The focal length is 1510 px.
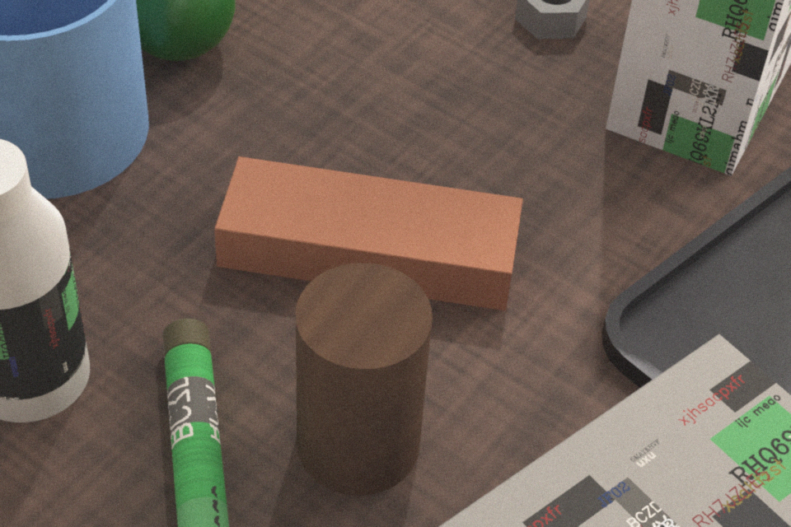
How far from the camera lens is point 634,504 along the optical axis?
50.0 centimetres

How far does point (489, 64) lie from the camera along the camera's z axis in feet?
2.44

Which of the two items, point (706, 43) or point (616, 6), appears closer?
point (706, 43)

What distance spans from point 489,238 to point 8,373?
0.20 m

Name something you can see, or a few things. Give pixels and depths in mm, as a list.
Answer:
- block [368,228]: 634 mm

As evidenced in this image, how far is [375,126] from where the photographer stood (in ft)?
2.33

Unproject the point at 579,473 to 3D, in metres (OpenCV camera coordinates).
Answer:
(0.062, 0.071, 0.507)

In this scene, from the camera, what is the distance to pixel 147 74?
0.73 metres

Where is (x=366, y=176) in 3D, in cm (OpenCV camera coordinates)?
(-1.3, -3.8, 65.4)

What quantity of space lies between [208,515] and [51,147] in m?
0.19

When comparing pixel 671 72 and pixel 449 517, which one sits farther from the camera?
pixel 671 72

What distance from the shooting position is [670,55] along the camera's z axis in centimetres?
66.8

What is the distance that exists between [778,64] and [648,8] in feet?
0.27

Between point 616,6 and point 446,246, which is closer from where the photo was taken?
point 446,246

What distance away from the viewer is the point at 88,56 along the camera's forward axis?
62.3 centimetres

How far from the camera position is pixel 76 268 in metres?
0.65

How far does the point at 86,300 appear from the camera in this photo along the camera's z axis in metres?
0.63

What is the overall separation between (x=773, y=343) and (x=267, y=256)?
215mm
